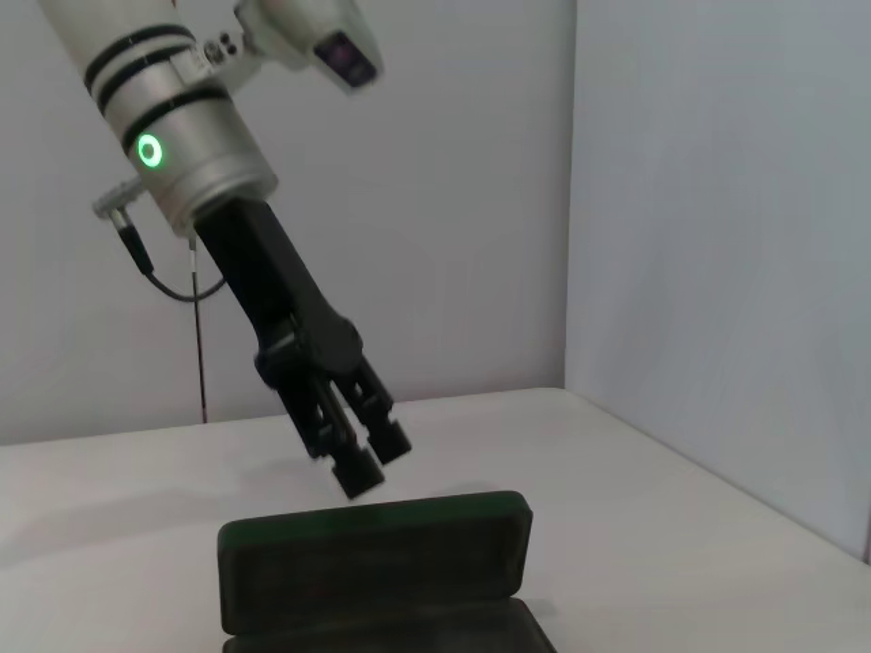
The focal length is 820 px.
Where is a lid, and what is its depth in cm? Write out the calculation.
Location: (355, 563)
Opposite edges: (220, 580), (527, 542)
Span in the image = sqrt((527 - 220)^2 + (580 - 542)^2) = 309 px
Actual span ≈ 16.0 cm
Distance = focal length * actual span / span in the image = 820 * 16.0 / 309 = 42.5 cm
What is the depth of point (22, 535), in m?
0.55
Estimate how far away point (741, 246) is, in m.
0.60
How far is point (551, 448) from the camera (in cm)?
70.8
